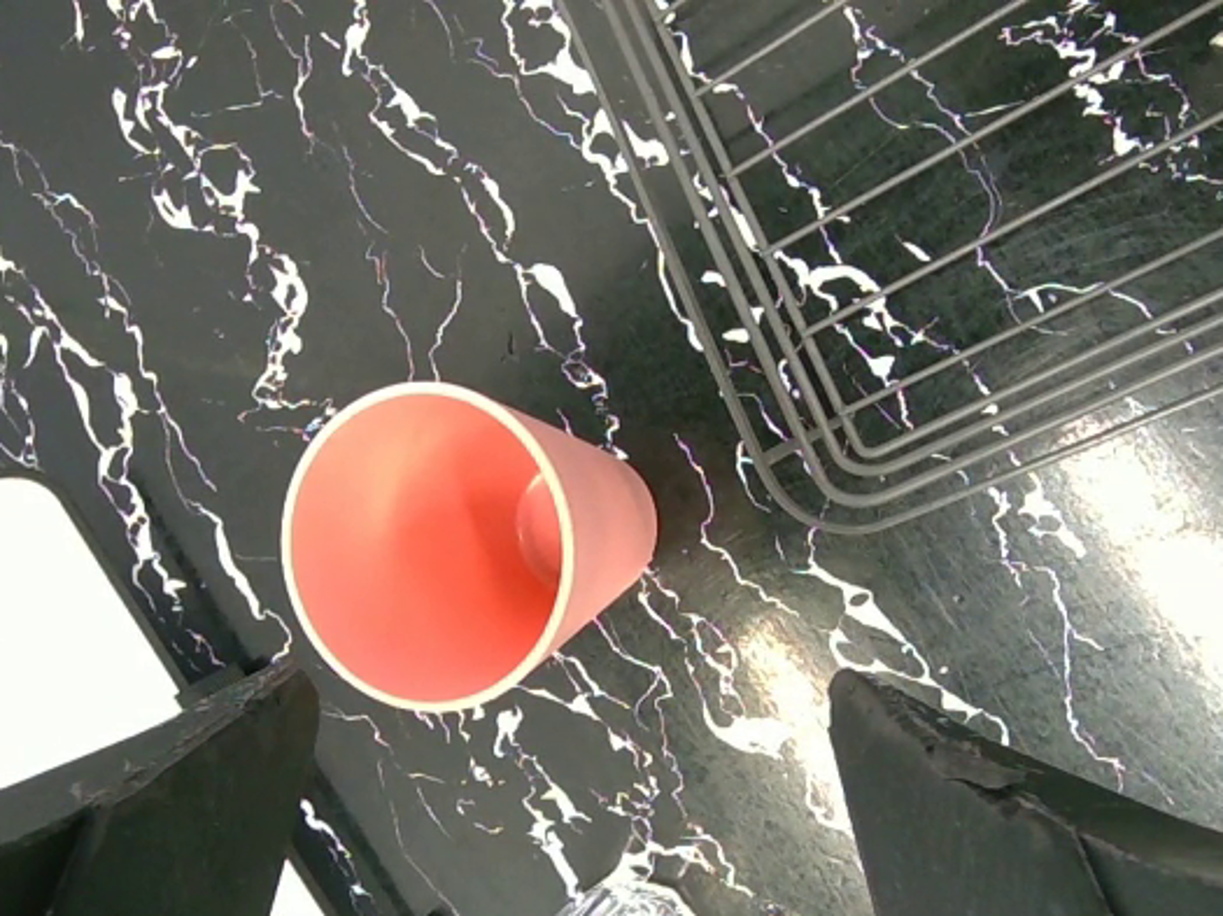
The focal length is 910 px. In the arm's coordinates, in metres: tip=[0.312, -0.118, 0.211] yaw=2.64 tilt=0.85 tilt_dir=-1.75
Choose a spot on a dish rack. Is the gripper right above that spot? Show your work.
Dish rack: at (956, 234)
Spot straight below the gripper: (764, 585)
Offset right in the image ≈ 0.063 m
Offset up in the image ≈ 0.121 m
Image right, in the arm's axes = (cos(yaw), sin(yaw)) = (cos(2.64), sin(2.64)) = (-0.877, 0.481)
Image up, in the arm's axes = (-sin(yaw), cos(yaw)) = (-0.481, -0.877)
Move = offset right × image right + offset up × image up = 0.063 × (-0.877, 0.481) + 0.121 × (-0.481, -0.877) = (-0.113, -0.076) m
Target = tip + move = (0.312, -0.118) + (-0.113, -0.076) = (0.199, -0.194) m
Distance to move = √((-0.113)² + (-0.076)²) = 0.136 m
Lined up (within 0.02 m)? 0.136 ≥ 0.02, so no
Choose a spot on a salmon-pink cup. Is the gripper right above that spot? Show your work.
Salmon-pink cup: at (455, 548)
Spot straight below the gripper: (764, 585)
Offset right in the image ≈ -0.104 m
Offset up in the image ≈ 0.013 m
Image right, in the arm's axes = (cos(yaw), sin(yaw)) = (cos(2.64), sin(2.64)) = (-0.877, 0.481)
Image up, in the arm's axes = (-sin(yaw), cos(yaw)) = (-0.481, -0.877)
Move = offset right × image right + offset up × image up = -0.104 × (-0.877, 0.481) + 0.013 × (-0.481, -0.877) = (0.085, -0.061) m
Target = tip + move = (0.312, -0.118) + (0.085, -0.061) = (0.397, -0.179) m
Distance to move = √(0.085² + (-0.061)²) = 0.105 m
Lined up (within 0.02 m)? 0.105 ≥ 0.02, so no
